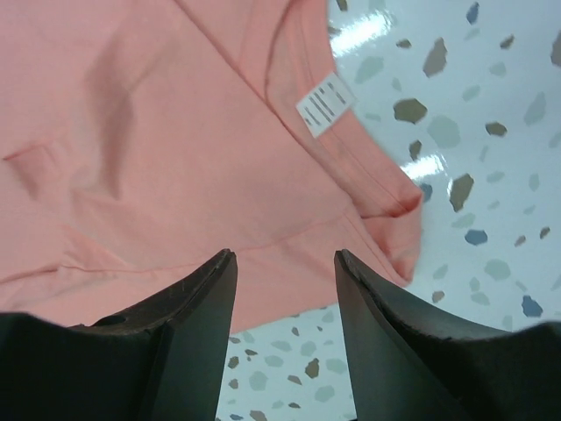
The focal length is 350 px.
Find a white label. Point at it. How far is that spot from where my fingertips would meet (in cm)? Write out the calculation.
Where the fingertips would meet: pixel (284, 257), depth ~ 14.9 cm
White label: pixel (326, 103), depth ~ 22.7 cm
Forward = object depth - fingertip depth = 22.7 - 14.9 = 7.8 cm
Right of the fingertips ~ 2.7 cm
Down from the fingertips ~ -9.2 cm
Total distance = sqrt(forward**2 + right**2 + down**2) = sqrt(7.8**2 + 2.7**2 + (-9.2)**2) = 12.4 cm
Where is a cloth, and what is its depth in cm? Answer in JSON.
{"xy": [158, 158], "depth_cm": 24.8}
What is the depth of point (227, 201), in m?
0.25
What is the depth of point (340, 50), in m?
0.22
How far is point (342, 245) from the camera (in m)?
0.25
